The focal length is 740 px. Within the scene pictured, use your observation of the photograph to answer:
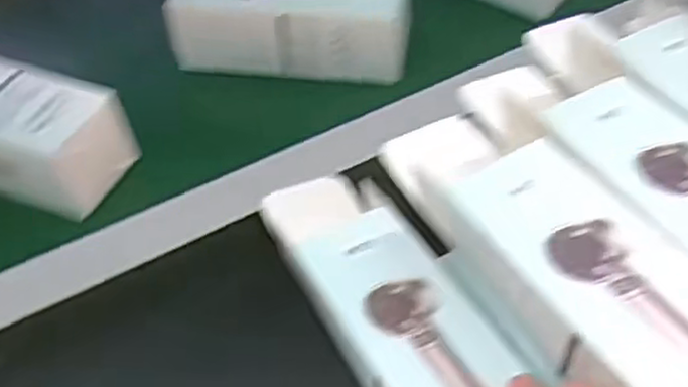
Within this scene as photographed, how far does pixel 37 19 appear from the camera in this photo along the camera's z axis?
2.990 feet

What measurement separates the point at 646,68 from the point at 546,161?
0.08 meters

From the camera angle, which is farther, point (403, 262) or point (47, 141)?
point (47, 141)

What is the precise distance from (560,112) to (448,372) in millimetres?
132

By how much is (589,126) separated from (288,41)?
0.26 metres

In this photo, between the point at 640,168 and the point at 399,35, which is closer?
the point at 640,168

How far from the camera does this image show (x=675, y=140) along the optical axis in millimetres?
327

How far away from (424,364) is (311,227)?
0.09 m

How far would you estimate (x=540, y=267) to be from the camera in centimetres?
29.0

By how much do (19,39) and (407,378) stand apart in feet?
2.45

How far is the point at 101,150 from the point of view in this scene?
1.583 feet

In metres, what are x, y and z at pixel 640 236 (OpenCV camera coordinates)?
(0.121, 0.017, 0.298)

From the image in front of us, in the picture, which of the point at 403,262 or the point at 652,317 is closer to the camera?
the point at 652,317

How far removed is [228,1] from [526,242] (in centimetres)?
31.8

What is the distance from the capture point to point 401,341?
0.34 m

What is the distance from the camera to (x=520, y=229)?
30.2 centimetres

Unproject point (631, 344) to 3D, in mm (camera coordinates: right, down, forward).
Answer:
(106, 56, 269)

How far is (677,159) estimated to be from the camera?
0.32m

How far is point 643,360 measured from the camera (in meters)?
0.27

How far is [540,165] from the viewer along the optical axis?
0.32 m

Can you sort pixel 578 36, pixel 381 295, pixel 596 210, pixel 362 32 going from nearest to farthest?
pixel 596 210, pixel 381 295, pixel 578 36, pixel 362 32

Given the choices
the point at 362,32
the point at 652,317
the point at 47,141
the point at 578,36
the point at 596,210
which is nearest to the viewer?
the point at 652,317

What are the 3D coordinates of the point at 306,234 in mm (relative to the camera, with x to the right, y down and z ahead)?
(-19, 21, 380)
